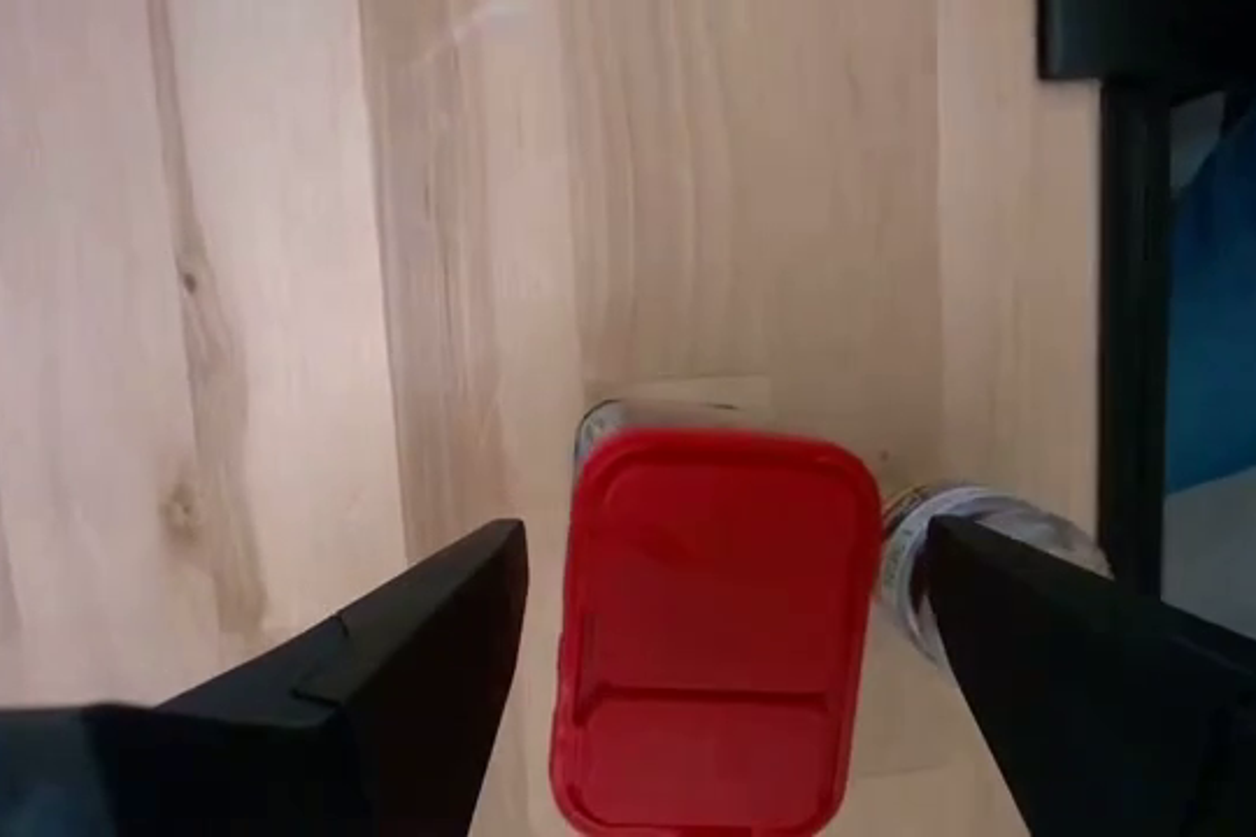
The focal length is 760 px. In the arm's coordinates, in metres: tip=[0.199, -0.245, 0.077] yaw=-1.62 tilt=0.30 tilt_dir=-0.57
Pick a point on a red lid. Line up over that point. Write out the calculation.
Red lid: pixel (724, 535)
Where the gripper would land: (713, 554)
Error right in the image ≈ 0.002 m
Error up in the image ≈ 0.003 m
Image right, in the arm's axes = (cos(yaw), sin(yaw)) = (cos(-1.62), sin(-1.62)) = (-0.049, -0.999)
Image up, in the arm's axes = (-sin(yaw), cos(yaw)) = (0.999, -0.049)
Move = error right * image right + error up * image up = 0.002 * (-0.049, -0.999) + 0.003 * (0.999, -0.049) = (0.003, -0.002) m
New position = tip + move = (0.199, -0.245) + (0.003, -0.002) = (0.202, -0.247) m
Distance to move = sqrt(0.003^2 + (-0.002)^2) = 0.004 m
Lined up to begin with (within 0.02 m)? 0.004 < 0.02, so yes
